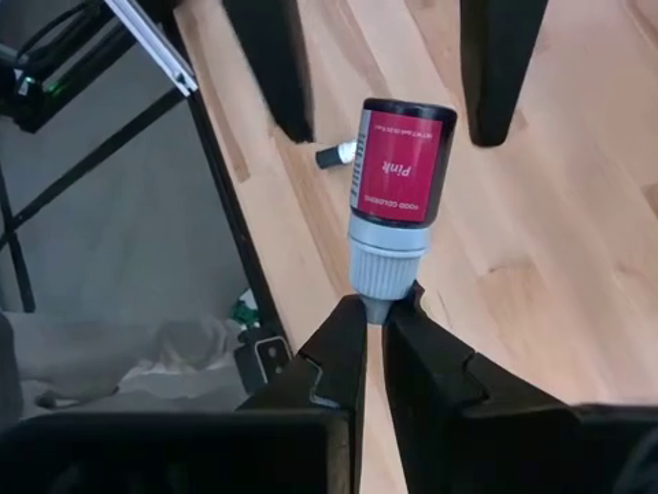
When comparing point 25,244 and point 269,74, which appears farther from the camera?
point 25,244

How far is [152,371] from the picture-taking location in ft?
3.542

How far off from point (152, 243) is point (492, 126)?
5.710ft

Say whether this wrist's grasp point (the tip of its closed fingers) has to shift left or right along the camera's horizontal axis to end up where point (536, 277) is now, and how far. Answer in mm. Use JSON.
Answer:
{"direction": "right", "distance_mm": 148}

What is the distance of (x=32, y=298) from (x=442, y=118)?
2.341 metres

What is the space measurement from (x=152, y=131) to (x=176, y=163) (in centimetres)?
18.8

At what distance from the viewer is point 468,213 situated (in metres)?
0.365

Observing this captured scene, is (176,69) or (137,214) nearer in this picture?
(176,69)

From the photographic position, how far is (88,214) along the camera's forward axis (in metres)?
1.847

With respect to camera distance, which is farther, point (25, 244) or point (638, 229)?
point (25, 244)

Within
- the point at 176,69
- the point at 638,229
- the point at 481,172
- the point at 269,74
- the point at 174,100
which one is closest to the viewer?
the point at 269,74

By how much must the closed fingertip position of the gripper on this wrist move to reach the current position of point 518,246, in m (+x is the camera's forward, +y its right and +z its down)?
(0.237, 0.137, -0.018)

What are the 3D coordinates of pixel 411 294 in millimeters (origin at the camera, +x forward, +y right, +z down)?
(99, 19, 10)

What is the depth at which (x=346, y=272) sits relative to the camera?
0.410 metres

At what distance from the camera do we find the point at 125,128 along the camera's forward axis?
1.775 metres

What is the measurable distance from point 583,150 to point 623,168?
30 millimetres

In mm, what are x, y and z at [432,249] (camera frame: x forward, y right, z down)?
(376, 88, 2)

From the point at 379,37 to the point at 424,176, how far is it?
0.374 metres

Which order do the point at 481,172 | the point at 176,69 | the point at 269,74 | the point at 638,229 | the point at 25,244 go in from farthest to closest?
the point at 25,244 → the point at 176,69 → the point at 481,172 → the point at 638,229 → the point at 269,74

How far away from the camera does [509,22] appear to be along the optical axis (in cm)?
6.7

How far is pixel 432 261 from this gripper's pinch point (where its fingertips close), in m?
0.277

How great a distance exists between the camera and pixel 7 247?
2087mm

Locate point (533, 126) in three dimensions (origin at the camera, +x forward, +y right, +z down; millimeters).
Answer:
(345, 162, -95)

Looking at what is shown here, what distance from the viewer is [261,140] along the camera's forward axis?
0.459 metres

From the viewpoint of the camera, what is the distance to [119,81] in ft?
5.922

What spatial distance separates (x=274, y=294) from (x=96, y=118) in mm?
1780

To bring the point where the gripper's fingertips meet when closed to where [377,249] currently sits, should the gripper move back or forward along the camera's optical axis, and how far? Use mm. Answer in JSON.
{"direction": "back", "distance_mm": 21}
